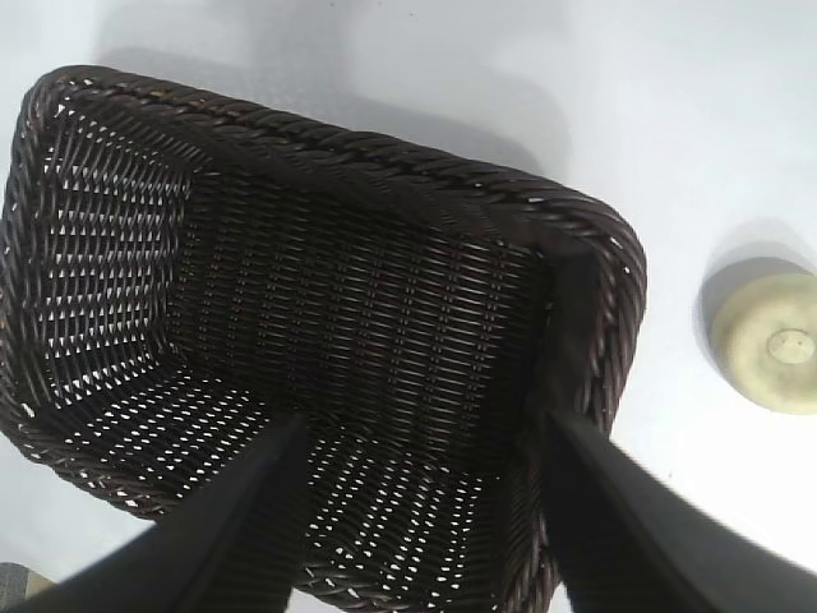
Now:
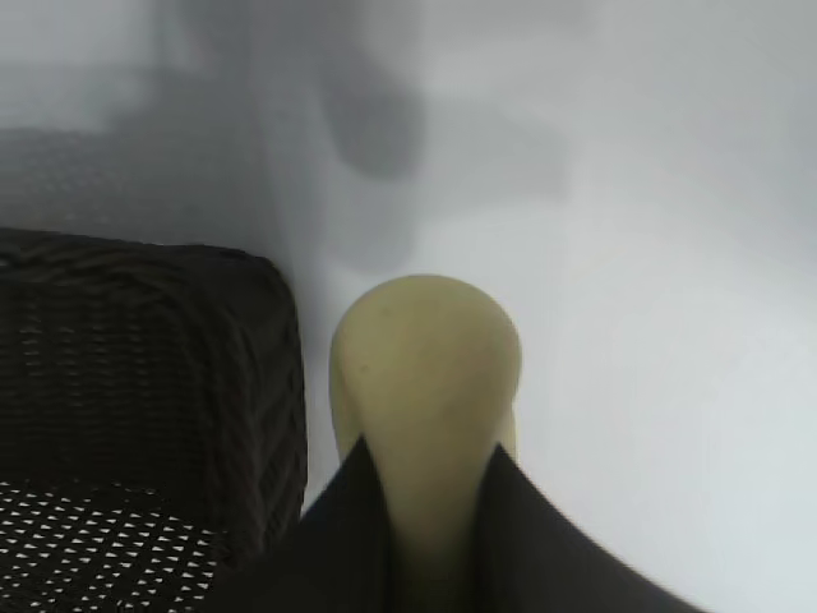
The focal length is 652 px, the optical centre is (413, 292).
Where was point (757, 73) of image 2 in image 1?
out of view
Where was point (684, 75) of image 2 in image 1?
out of view
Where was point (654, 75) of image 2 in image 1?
out of view
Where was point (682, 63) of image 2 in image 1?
out of view
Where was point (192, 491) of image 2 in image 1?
[427, 441]
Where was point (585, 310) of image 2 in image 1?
out of view
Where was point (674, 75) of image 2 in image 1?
out of view
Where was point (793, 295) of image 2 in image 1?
out of view
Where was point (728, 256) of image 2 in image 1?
out of view
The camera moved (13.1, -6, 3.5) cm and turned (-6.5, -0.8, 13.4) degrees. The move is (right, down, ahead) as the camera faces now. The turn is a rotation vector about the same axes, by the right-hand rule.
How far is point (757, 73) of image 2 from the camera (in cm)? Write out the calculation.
Same point in image 1: out of view, so can't triangulate
Depth ≈ 23.1 cm
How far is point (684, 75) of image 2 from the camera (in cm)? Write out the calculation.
Same point in image 1: out of view, so can't triangulate
Depth ≈ 23.7 cm
